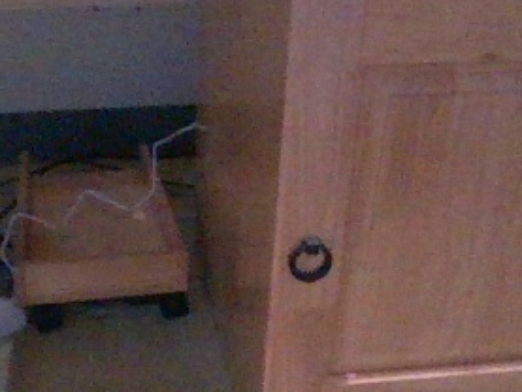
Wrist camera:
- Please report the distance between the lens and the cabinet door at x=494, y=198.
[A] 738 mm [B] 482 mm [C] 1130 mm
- A
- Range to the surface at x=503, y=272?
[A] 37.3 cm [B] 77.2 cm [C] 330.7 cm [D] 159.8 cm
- B
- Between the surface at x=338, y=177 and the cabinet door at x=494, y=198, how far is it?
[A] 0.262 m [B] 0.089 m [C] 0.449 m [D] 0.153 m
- D
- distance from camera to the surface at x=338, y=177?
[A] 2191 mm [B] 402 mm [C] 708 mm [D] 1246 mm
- C
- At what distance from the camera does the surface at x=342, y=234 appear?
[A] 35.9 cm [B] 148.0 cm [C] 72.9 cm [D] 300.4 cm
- C
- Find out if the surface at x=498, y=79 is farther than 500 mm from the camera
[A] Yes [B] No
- A
